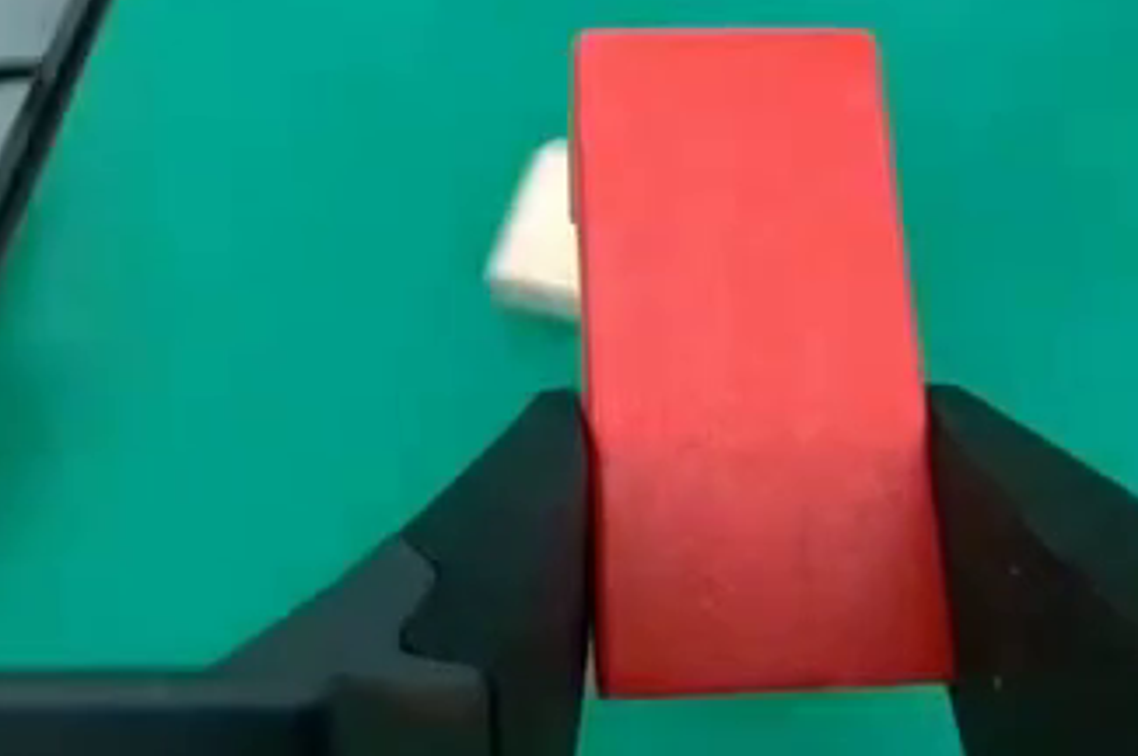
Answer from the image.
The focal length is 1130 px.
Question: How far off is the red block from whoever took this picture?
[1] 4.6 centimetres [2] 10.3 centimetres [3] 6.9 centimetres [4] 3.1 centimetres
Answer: 2

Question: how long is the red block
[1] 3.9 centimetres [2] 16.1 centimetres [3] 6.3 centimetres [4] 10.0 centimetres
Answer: 3

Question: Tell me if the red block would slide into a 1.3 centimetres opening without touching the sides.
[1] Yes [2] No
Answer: 2

